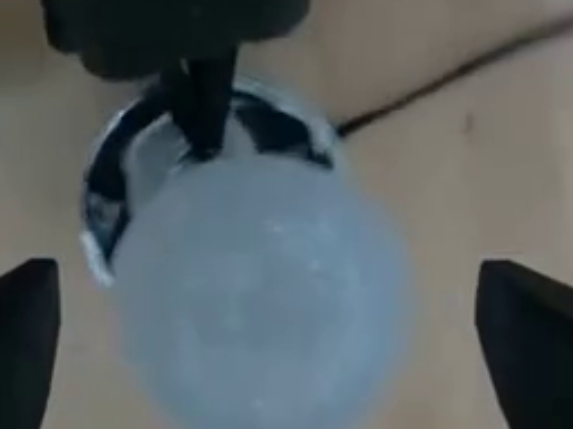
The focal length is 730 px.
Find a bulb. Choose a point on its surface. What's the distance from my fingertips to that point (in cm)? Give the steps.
Where the fingertips would meet: pixel (266, 283), depth: about 10.9 cm
Bulb: pixel (259, 268), depth: about 13.2 cm
Ahead = object depth - fingertip depth = 13.2 - 10.9 = 2.3 cm
Right of the fingertips: about 0.1 cm
Down from the fingertips: about 0.1 cm
Straight-line distance = sqrt(ahead^2 + right^2 + down^2) = sqrt(2.3^2 + 0.1^2 + 0.1^2) = 2.3 cm
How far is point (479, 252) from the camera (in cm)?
28.5
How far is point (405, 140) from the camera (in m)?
0.278
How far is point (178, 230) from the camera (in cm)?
13.6
